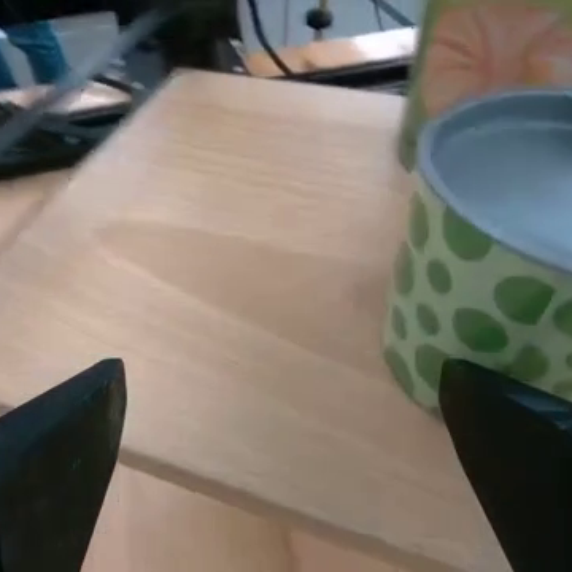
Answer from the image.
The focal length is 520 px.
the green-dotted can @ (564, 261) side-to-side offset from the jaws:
42 mm right.
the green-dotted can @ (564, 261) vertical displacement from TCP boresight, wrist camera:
31 mm up.
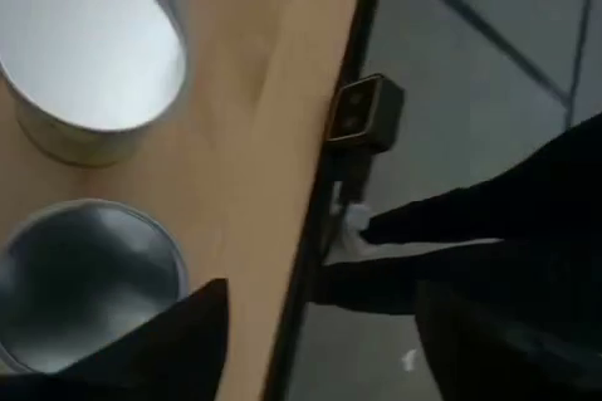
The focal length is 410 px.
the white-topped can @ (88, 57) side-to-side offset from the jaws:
82 mm left.
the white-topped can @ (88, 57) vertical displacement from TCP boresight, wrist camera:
64 mm up.
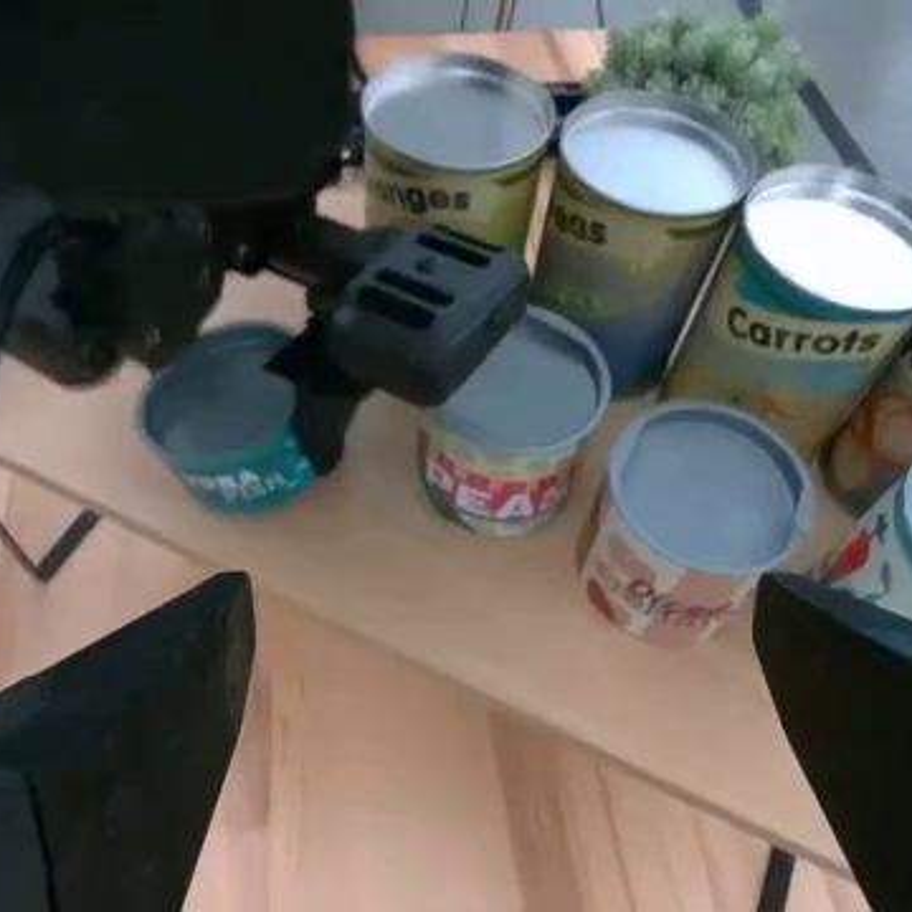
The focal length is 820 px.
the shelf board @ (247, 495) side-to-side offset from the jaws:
78 mm left.
